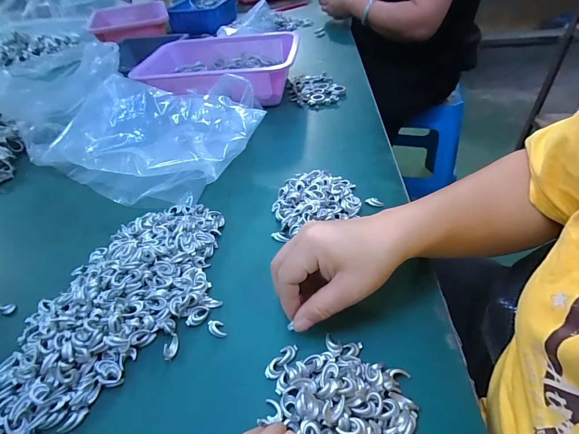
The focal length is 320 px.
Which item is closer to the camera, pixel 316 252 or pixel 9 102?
pixel 316 252

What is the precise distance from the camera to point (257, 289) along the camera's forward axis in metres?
0.321

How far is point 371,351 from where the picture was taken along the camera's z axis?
0.262m

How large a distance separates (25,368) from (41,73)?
22.63 inches

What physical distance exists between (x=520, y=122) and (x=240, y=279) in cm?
187.5

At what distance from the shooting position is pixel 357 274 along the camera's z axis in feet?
0.808

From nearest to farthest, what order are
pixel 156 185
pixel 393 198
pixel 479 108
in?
1. pixel 393 198
2. pixel 156 185
3. pixel 479 108

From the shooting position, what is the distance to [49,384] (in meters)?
0.251

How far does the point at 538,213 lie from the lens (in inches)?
10.96

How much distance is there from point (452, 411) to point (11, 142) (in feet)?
2.409

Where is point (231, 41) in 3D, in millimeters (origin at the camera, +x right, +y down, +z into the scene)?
(-128, -388, 710)

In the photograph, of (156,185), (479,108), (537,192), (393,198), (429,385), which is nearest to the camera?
(429,385)

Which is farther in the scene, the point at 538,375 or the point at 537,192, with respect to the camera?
the point at 537,192

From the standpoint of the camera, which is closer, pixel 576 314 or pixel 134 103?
pixel 576 314

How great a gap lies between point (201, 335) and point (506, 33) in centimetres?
274.9

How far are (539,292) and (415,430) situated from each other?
124 mm

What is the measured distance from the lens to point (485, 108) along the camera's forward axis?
6.467 ft

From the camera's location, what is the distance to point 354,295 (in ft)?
0.810

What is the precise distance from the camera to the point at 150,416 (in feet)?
0.805

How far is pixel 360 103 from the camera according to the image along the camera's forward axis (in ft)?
1.932

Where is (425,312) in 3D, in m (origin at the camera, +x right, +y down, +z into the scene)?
(0.120, 0.085, 0.284)

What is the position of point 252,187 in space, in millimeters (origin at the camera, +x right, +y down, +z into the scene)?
(-50, -40, 436)

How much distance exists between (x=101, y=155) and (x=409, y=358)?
1.502 ft
